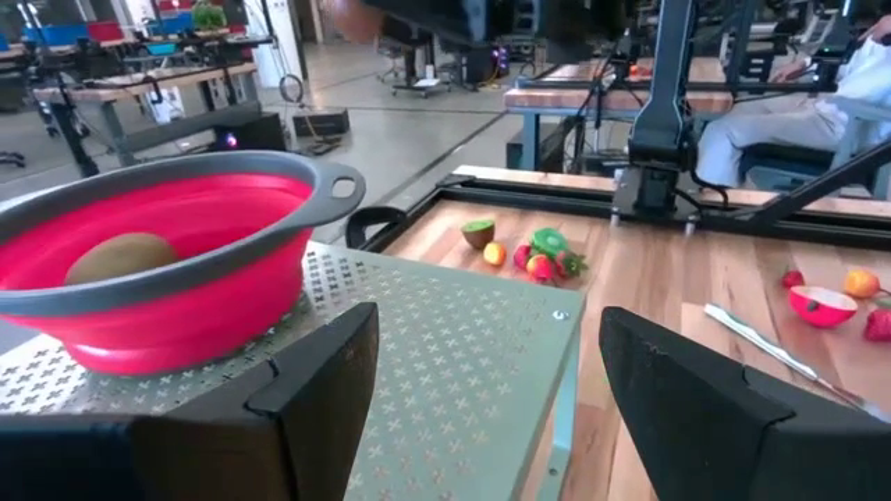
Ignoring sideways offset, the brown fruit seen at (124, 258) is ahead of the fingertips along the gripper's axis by 15.9 cm.
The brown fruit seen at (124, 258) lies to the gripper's left.
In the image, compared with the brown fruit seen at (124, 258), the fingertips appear lower.
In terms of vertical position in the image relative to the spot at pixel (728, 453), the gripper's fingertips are further up.
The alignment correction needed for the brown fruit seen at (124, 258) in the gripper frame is 21.0 cm left and 4.1 cm down.
